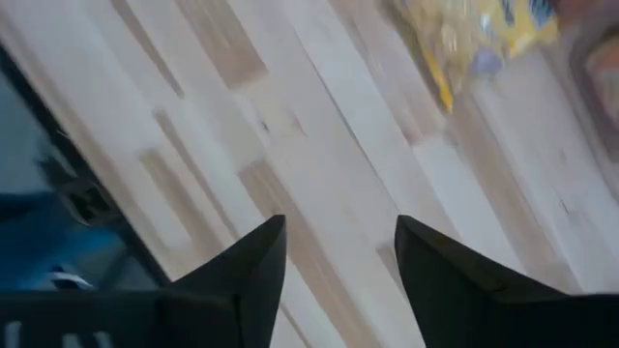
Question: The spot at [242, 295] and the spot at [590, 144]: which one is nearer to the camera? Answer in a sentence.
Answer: Looking at the spot at [242, 295] and the spot at [590, 144], what sits nearer the lens is the spot at [242, 295].

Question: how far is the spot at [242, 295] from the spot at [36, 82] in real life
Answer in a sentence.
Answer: The actual distance between the spot at [36, 82] and the spot at [242, 295] is close to 42.1 centimeters.

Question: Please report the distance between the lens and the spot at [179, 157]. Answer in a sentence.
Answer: The distance from the camera to the spot at [179, 157] comes out to 34.7 centimeters.

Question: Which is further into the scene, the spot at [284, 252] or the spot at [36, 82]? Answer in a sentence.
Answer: Looking at the spot at [284, 252] and the spot at [36, 82], the one further back is the spot at [36, 82].

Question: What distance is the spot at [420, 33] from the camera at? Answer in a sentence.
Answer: The camera sees the spot at [420, 33] at a depth of 30.0 centimeters.

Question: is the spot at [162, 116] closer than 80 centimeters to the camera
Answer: Yes

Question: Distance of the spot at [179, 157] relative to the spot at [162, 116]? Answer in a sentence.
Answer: The 3D distance between the spot at [162, 116] and the spot at [179, 157] comes to 4.7 centimeters.

